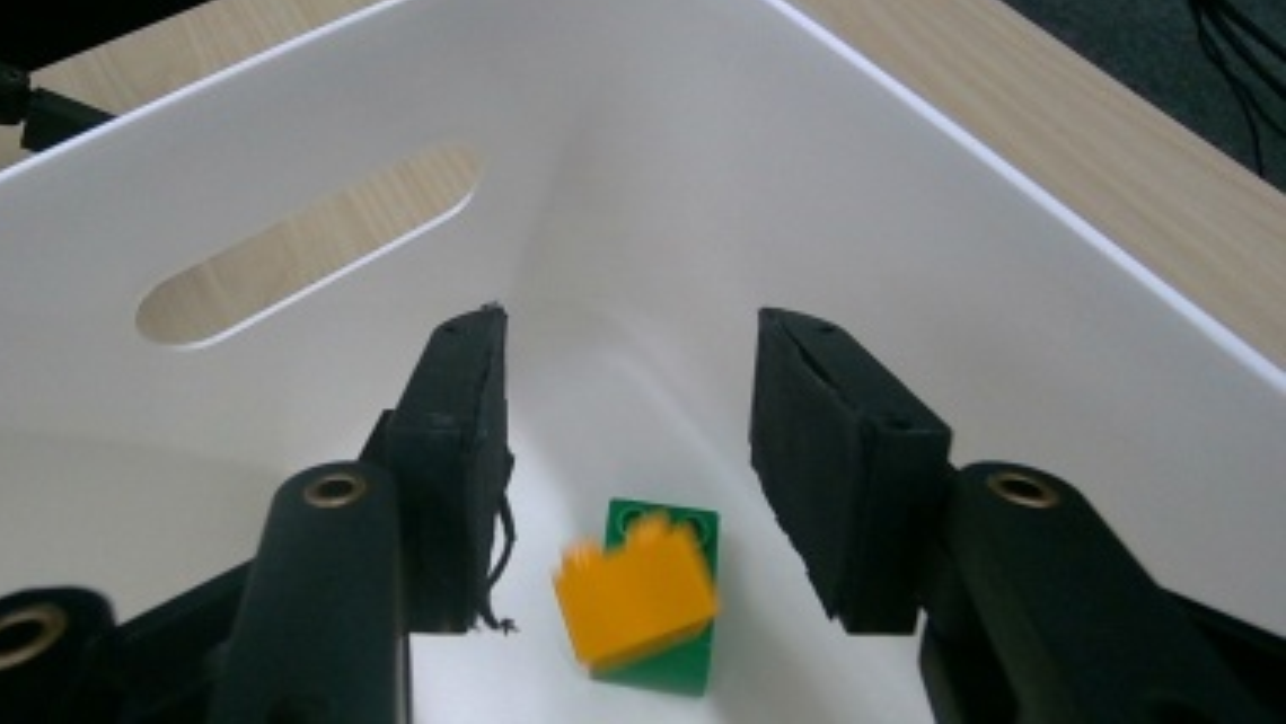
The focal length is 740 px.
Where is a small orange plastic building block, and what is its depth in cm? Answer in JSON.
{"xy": [634, 590], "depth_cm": 19.1}
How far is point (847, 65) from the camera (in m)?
0.124
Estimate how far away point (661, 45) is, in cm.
15.6
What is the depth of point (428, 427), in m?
0.072
